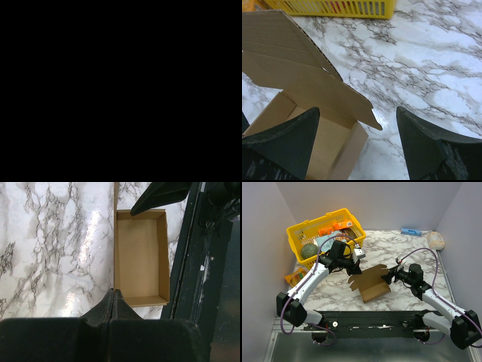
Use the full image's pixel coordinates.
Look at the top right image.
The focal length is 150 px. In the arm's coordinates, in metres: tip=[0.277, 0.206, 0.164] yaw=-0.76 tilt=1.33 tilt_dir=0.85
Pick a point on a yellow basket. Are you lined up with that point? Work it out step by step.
Yellow basket: at (336, 7)
Where the gripper would land, going straight down: (357, 111)
Gap right in the image ≈ -0.078 m
Gap up in the image ≈ 0.317 m
Image right, in the arm's axes = (cos(yaw), sin(yaw)) = (cos(-0.76), sin(-0.76)) = (0.725, -0.689)
Image up, in the arm's axes = (-sin(yaw), cos(yaw)) = (0.689, 0.725)
Move = gap right * image right + gap up * image up = -0.078 * (0.725, -0.689) + 0.317 * (0.689, 0.725) = (0.162, 0.284) m
Goal = tip + move = (0.277, 0.206) + (0.162, 0.284) = (0.439, 0.490) m
Length of the move = sqrt(0.162^2 + 0.284^2) = 0.327 m
Lined up (within 0.02 m)? 0.327 >= 0.02, so no
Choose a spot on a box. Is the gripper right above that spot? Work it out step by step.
Box: at (298, 83)
Where the gripper would land, going straight down: (357, 111)
Gap right in the image ≈ -0.077 m
Gap up in the image ≈ 0.043 m
Image right, in the arm's axes = (cos(yaw), sin(yaw)) = (cos(-0.76), sin(-0.76)) = (0.725, -0.689)
Image up, in the arm's axes = (-sin(yaw), cos(yaw)) = (0.689, 0.725)
Move = gap right * image right + gap up * image up = -0.077 * (0.725, -0.689) + 0.043 * (0.689, 0.725) = (-0.026, 0.084) m
Goal = tip + move = (0.277, 0.206) + (-0.026, 0.084) = (0.251, 0.290) m
Length of the move = sqrt((-0.026)^2 + 0.084^2) = 0.088 m
Lined up (within 0.02 m)? 0.088 >= 0.02, so no
